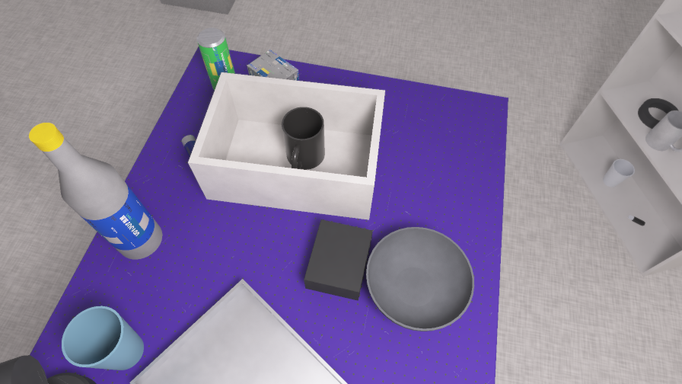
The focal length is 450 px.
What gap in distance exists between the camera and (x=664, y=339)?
1.33m

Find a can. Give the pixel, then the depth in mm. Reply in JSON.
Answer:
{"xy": [215, 53], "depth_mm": 849}

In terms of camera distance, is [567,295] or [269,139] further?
[567,295]

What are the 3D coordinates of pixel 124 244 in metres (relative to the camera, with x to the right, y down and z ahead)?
(-0.343, 0.084, 0.709)

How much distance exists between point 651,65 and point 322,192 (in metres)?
1.23

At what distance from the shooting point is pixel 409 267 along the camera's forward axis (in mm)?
756

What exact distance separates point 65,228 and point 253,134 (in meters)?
0.98

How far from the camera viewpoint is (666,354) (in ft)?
4.30

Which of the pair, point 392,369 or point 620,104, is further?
point 620,104

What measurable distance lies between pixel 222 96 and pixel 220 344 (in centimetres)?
42.2

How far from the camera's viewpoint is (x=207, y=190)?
0.79 m

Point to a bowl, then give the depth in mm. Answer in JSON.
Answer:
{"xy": [420, 279], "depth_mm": 746}

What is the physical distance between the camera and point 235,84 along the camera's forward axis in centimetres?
82.2

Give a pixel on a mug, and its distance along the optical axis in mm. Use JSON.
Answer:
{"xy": [304, 128], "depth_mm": 858}

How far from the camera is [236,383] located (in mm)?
663

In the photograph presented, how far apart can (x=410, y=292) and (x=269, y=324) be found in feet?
0.76

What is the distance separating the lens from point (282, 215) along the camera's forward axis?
0.81 m

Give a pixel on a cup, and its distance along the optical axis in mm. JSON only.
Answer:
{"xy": [101, 340], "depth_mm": 666}

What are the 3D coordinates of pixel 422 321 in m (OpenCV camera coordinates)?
(0.128, 0.202, 0.698)

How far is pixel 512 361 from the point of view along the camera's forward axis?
129.5cm

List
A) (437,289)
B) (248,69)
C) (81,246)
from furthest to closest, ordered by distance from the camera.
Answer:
(81,246)
(248,69)
(437,289)
